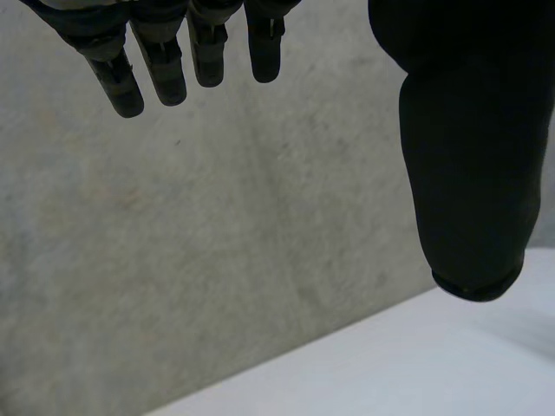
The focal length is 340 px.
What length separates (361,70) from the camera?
0.77 metres

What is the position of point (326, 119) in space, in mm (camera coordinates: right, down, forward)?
(106, -203, 750)

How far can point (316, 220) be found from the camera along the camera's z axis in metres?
0.75

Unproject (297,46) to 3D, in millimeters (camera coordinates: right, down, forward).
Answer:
(42, -354, 727)

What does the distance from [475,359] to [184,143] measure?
2.125ft

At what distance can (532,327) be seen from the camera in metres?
0.58

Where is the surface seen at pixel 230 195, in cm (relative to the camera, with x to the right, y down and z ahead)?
(-9.9, -3.2, 69.9)

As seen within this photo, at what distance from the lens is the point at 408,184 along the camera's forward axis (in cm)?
80.9

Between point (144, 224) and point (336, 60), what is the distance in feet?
1.76

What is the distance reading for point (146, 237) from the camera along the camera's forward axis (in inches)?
25.92

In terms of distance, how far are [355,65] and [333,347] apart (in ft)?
2.03

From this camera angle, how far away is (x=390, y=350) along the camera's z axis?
2.096 ft

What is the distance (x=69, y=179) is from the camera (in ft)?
2.03

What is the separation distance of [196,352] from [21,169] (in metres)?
0.47

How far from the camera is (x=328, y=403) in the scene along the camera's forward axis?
1.814 ft

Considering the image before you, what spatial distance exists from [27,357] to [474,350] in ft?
2.59

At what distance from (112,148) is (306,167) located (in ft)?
1.27

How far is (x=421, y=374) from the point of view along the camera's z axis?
0.56 m
